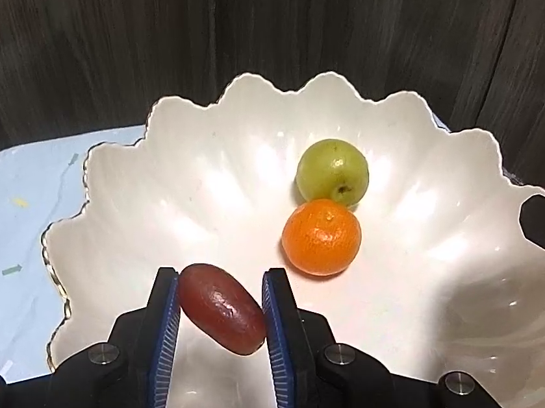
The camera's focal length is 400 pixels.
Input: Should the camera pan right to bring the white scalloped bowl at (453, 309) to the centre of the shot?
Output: Yes.
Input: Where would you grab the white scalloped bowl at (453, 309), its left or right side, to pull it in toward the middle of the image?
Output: Left.
